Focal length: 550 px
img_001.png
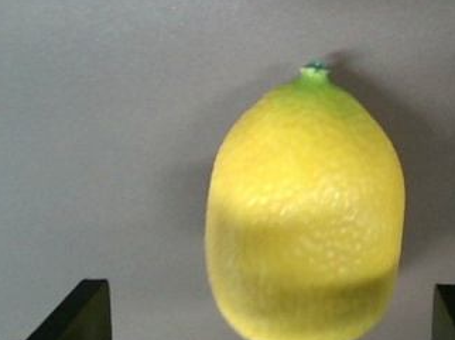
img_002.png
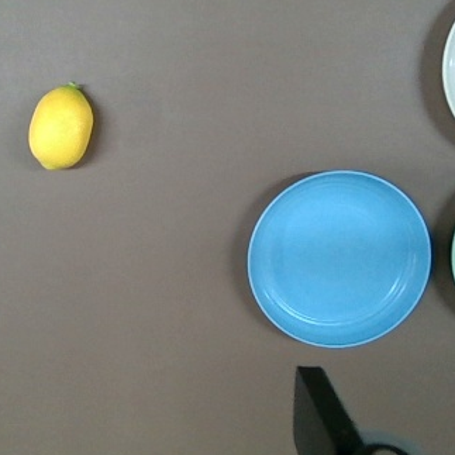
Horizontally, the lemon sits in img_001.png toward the right.
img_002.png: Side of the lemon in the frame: left.
